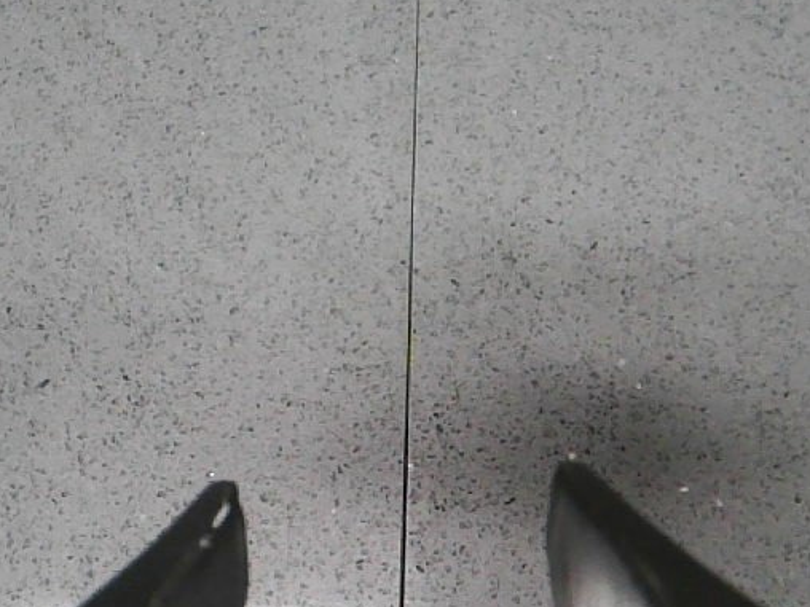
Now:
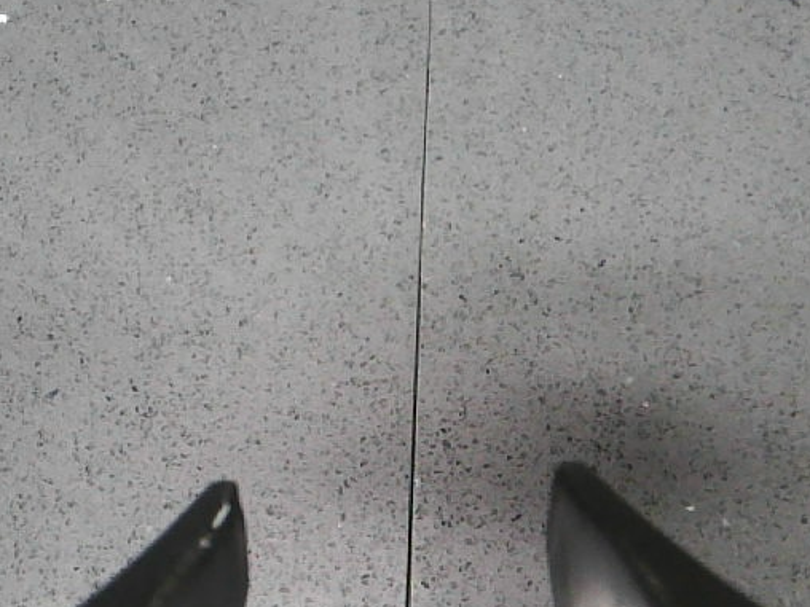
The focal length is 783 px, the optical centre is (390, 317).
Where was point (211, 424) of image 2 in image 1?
[203, 412]
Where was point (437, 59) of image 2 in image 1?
[426, 42]
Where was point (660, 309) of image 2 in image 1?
[653, 291]
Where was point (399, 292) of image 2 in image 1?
[390, 277]
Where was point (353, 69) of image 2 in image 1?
[341, 53]
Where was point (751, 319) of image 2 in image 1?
[744, 299]
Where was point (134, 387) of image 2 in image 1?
[126, 376]
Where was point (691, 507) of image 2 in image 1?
[685, 488]
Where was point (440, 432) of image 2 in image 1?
[434, 417]
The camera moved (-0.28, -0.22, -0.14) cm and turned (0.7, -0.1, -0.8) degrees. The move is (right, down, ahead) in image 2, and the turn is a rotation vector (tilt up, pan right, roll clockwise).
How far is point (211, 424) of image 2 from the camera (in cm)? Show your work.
Same point in image 1: (203, 412)
Lens distortion: small
Without the rotation = (203, 412) rotated by (-0.7, 0.1, 0.8) degrees = (203, 419)
Disparity in x = 203 - 211 = -8 px, too small to triangulate
Depth by eye ≈ 33.0 cm
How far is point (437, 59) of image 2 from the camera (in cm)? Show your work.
Same point in image 1: (426, 42)
Lens distortion: small
Without the rotation = (426, 42) rotated by (-0.7, 0.1, 0.8) degrees = (431, 53)
Disparity in x = 431 - 437 = -6 px, too small to triangulate
Depth by eye ≈ 36.9 cm
